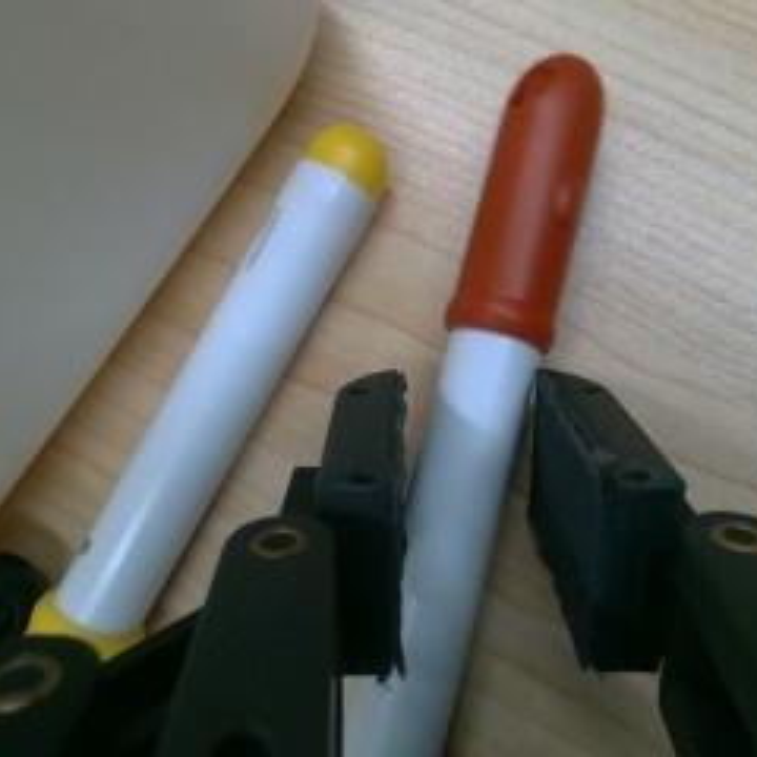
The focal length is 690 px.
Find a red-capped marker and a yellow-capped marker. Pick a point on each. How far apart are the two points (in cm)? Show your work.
Red-capped marker: at (515, 269), depth ~ 10.3 cm
Yellow-capped marker: at (291, 263), depth ~ 11.0 cm
Gap in the image plane ~ 3.5 cm
Depth gap = 11.0 - 10.3 = 0.7 cm
Distance = sqrt(gap in the image plane**2 + depth gap**2) = sqrt(3.5**2 + 0.7**2) = 3.6 cm
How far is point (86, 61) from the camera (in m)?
0.076
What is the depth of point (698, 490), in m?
0.106
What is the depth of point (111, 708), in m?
0.060
